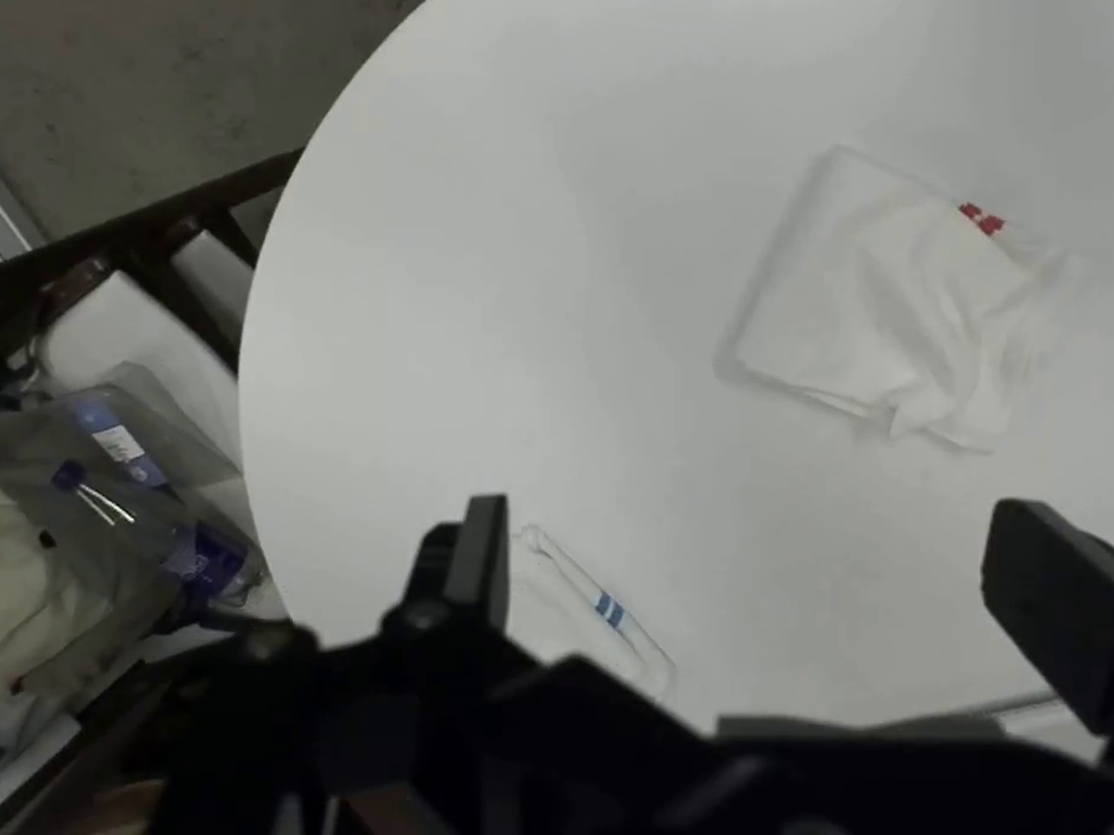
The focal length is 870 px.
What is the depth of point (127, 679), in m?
0.980
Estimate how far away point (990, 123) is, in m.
0.502
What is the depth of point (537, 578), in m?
0.692
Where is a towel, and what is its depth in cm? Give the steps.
Pixel: (897, 328)
Endpoints: (773, 251), (1035, 368)
Size in pixels = √((1035 - 773)² + (368 - 251)²) = 287 px
Real size ≈ 18.1 cm
Distance = focal length × real size / size in pixels = 870 × 18.1 / 287 = 54.9 cm
